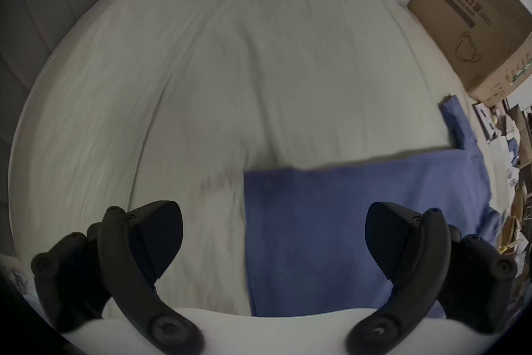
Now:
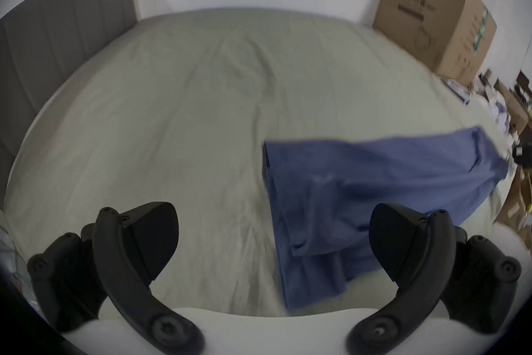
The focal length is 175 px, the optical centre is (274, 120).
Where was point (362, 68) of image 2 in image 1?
[405, 101]
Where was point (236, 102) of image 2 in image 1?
[205, 204]
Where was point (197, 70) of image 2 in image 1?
[149, 109]
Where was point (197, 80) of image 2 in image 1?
[146, 136]
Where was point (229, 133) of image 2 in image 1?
[198, 260]
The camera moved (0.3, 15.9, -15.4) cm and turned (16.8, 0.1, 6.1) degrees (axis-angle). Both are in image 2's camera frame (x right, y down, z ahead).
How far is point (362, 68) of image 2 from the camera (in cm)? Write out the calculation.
Same point in image 1: (405, 101)
Lens distortion: too large to triangulate
Estimated depth ≈ 42.5 cm
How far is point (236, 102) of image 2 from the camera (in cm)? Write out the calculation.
Same point in image 1: (205, 204)
Lens distortion: too large to triangulate
Estimated depth ≈ 27.4 cm
